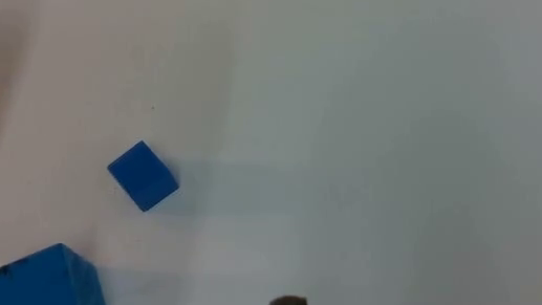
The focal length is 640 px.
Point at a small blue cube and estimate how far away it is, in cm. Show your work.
Position in the image: (143, 176)
Endpoints: (125, 153), (162, 199)
Span in pixels = √((162 - 125)² + (199 - 153)²) = 59 px
Physical span ≈ 3.8 cm
Distance = focal length · physical span / span in pixels = 640 · 3.8 / 59 = 41.2 cm
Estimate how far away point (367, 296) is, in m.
0.400
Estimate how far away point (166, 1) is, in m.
0.511
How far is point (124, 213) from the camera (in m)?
0.434
